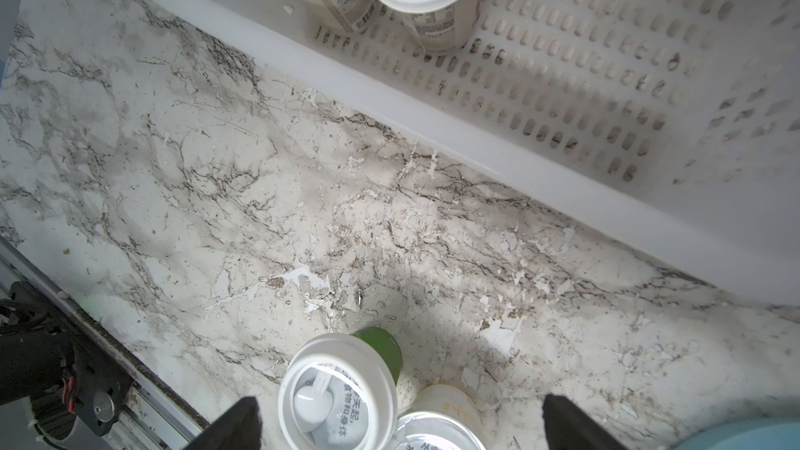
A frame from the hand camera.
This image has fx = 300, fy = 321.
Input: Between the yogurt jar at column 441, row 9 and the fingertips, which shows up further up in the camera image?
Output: The yogurt jar at column 441, row 9
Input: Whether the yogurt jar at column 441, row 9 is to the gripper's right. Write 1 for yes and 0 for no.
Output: 1
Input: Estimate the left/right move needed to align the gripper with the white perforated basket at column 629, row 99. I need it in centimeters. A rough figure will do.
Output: Right 14 centimeters
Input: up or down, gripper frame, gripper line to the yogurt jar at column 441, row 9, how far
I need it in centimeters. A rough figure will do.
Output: Up 12 centimeters
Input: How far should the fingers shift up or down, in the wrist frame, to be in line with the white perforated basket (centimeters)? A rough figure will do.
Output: Up 8 centimeters
